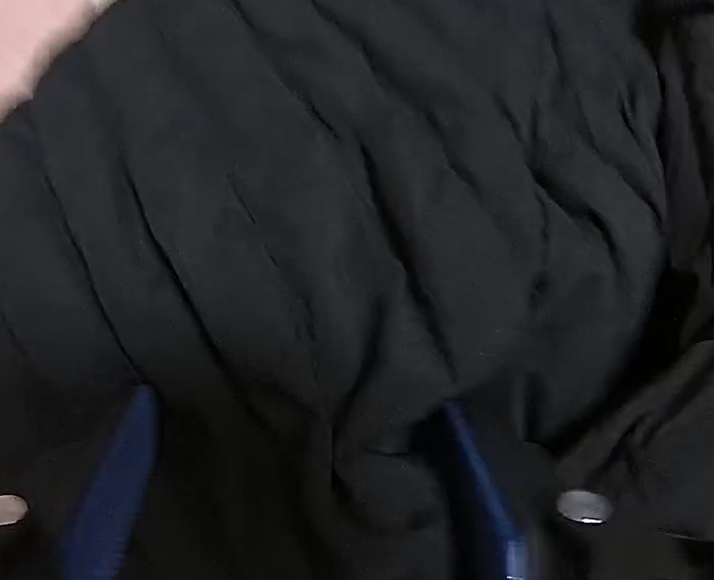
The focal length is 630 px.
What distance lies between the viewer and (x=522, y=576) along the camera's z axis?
0.224ft

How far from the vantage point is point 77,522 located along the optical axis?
7.2 centimetres

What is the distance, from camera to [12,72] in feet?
0.818

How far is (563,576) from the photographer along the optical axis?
0.068 m

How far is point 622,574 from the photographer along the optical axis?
0.062m

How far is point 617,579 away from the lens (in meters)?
0.061
